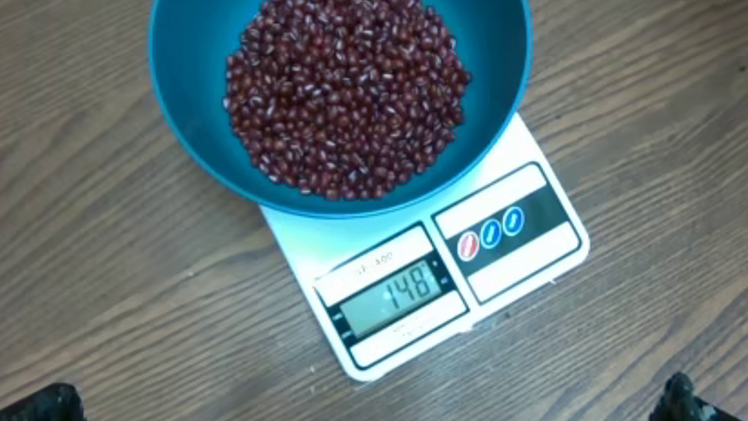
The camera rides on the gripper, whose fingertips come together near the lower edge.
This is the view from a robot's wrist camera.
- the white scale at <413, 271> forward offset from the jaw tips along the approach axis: 8.0 inches
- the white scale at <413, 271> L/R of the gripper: Right
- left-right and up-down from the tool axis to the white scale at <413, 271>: Right by 0.8 inches / down by 3.9 inches
